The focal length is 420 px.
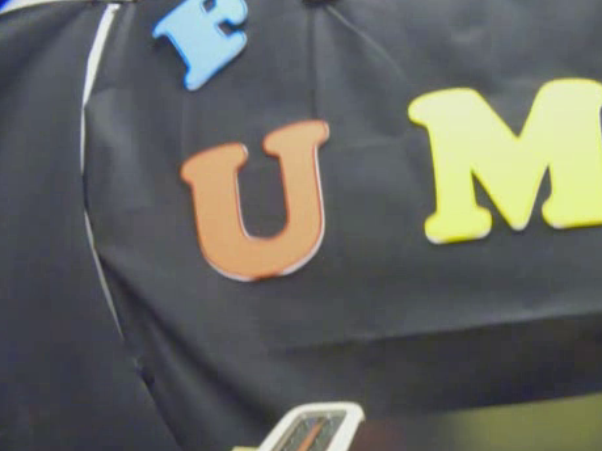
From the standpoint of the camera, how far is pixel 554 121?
0.60 metres

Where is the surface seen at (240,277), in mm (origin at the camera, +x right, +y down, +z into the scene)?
(-116, 102, 787)

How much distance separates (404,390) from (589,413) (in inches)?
16.80

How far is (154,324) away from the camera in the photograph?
2.855 ft

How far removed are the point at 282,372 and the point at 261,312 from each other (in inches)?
5.23

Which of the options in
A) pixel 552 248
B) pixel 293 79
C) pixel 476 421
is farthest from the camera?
pixel 293 79

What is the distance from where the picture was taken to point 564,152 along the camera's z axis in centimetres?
58.7

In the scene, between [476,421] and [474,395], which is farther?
[474,395]

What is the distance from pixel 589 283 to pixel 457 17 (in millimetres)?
610

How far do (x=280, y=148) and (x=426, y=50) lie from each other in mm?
322

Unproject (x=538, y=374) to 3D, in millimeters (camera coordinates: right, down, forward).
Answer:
(386, 285, 579)

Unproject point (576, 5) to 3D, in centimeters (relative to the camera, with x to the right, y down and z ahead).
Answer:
(41.5, -51.7, 57.4)

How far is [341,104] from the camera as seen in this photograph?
0.74 metres

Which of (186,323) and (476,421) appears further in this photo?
(186,323)

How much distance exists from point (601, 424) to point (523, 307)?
36.5 cm

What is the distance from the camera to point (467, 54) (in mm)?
655

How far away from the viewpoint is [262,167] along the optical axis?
0.78 meters

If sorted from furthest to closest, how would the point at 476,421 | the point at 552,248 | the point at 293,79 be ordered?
the point at 293,79 > the point at 552,248 > the point at 476,421

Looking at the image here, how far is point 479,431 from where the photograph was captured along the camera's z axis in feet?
1.02

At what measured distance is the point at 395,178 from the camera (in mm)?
692

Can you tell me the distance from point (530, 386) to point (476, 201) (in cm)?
37.8

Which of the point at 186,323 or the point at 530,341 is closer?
the point at 530,341

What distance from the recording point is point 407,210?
0.68 metres
